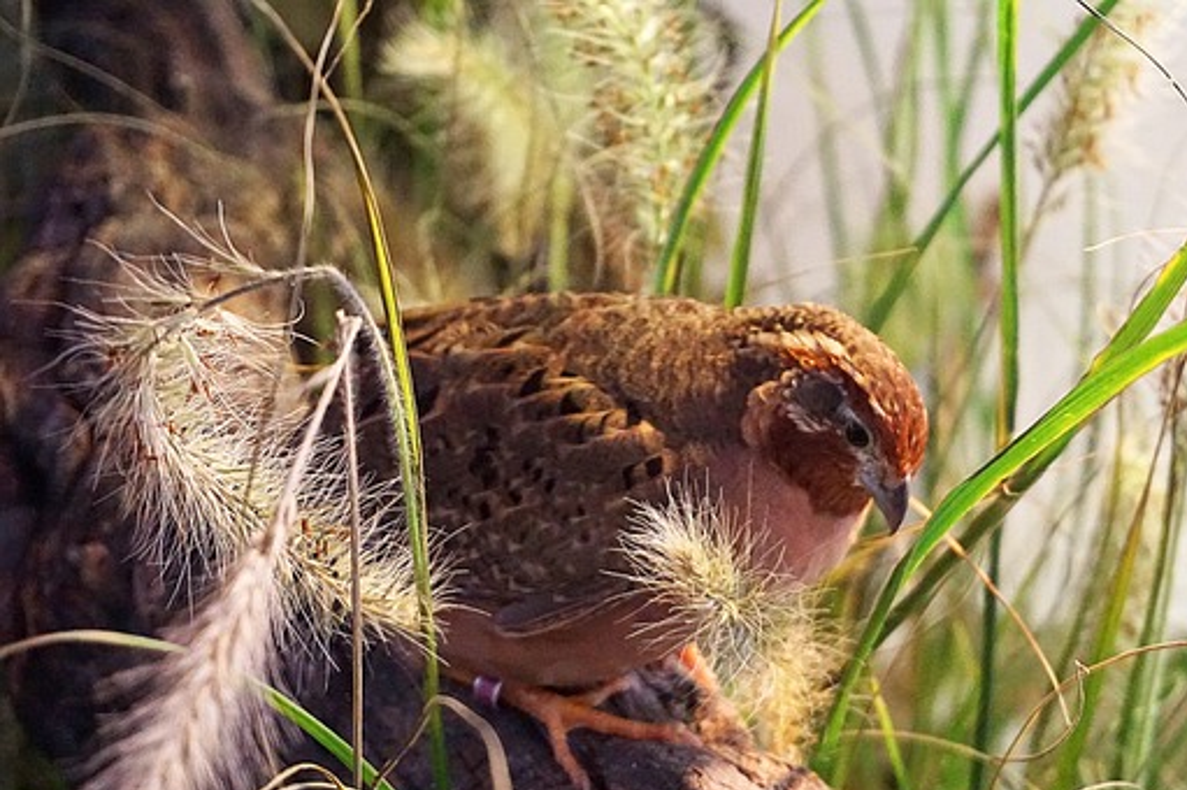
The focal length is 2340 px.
Estimate the real-world distance between the foxtail grass seed head @ <228, 449> and point <170, 184>. Reply in plain English.
=> About 10.2 inches apart.
Depth of the foxtail grass seed head @ <228, 449> from the viewer? Reply in plain English.
=> Its depth is about 21.3 inches.
Camera distance of the green grass blade @ <1060, 433>? Reply in plain English.
=> 21.3 inches, roughly.
